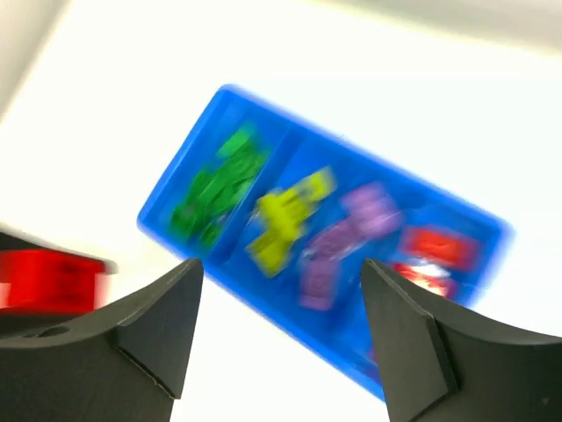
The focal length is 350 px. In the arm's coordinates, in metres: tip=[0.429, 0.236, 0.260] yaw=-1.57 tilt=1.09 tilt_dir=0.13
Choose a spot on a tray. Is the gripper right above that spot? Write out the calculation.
Tray: at (255, 302)
Going straight down, the gripper lands at: (334, 282)
Gap right in the image ≈ -0.072 m
Gap up in the image ≈ -0.021 m
Image right, in the arm's axes = (cos(yaw), sin(yaw)) = (cos(-1.57), sin(-1.57)) = (0.001, -1.000)
Image up, in the arm's axes = (-sin(yaw), cos(yaw)) = (1.000, 0.001)
Move = gap right × image right + gap up × image up = -0.072 × (0.001, -1.000) + (-0.021) × (1.000, 0.001) = (-0.021, 0.072) m
Goal = tip + move = (0.429, 0.236) + (-0.021, 0.072) = (0.408, 0.308) m
Length of the move = √((-0.021)² + 0.072²) = 0.075 m
Lined up (within 0.02 m)? 0.075 ≥ 0.02, so no
